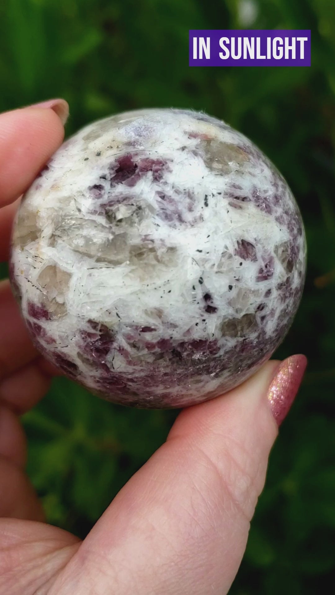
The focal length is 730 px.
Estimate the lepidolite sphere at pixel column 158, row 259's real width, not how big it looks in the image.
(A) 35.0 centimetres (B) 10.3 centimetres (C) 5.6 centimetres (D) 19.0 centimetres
(C) 5.6 centimetres
